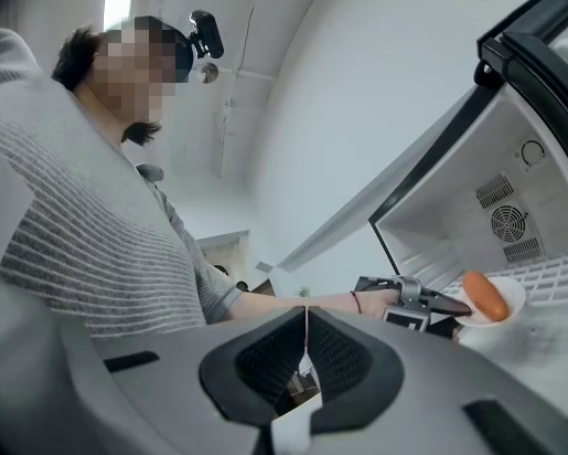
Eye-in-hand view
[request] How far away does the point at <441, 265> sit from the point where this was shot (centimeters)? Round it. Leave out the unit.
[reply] 32
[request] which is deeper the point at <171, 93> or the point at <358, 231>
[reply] point at <171, 93>
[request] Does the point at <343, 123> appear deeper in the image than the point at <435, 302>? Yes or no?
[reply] yes
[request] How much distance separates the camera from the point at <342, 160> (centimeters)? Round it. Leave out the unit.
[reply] 97
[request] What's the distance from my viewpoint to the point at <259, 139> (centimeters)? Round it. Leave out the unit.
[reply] 205
